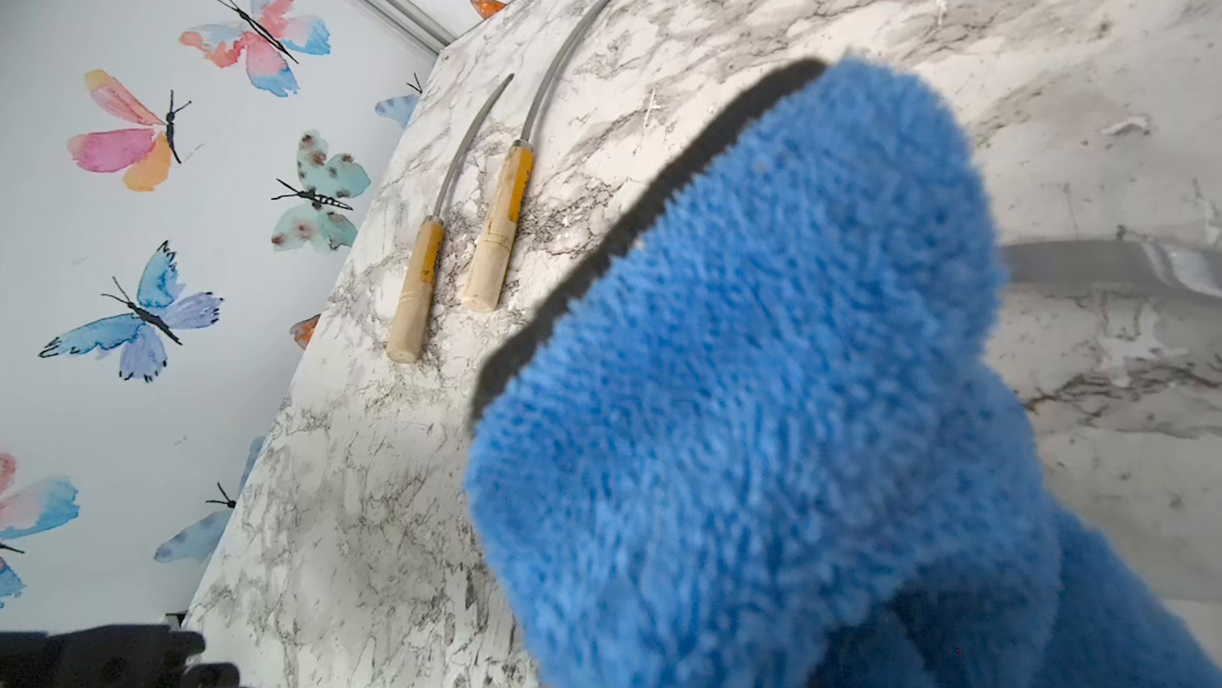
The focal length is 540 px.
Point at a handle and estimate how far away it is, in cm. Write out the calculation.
Location: (491, 256)
Edge pixels: (476, 312), (521, 141)
Size in the image = √((521 - 476)² + (312 - 141)²) = 177 px
Actual size ≈ 13.3 cm
Depth = focal length × actual size / size in the image = 540 × 13.3 / 177 = 40.6 cm
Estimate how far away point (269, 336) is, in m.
0.662
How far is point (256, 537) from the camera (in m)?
0.511
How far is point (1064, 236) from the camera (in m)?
0.172
